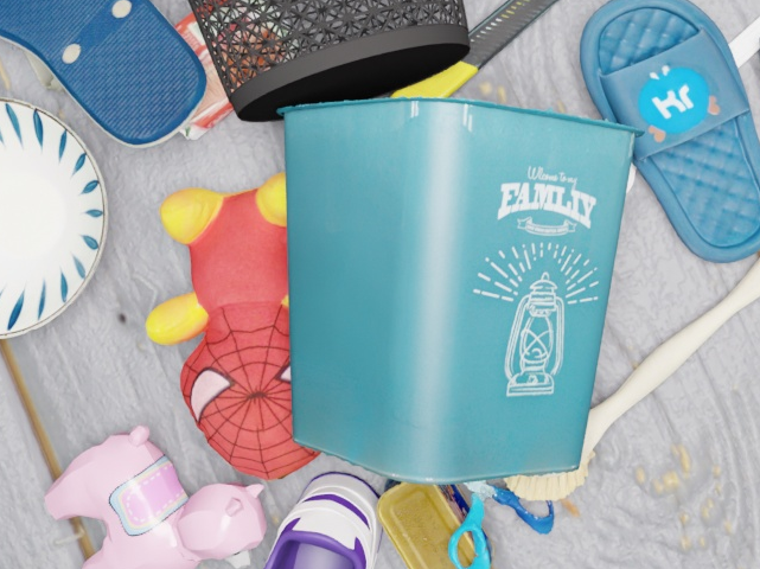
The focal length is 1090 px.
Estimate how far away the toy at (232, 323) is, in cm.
79.1
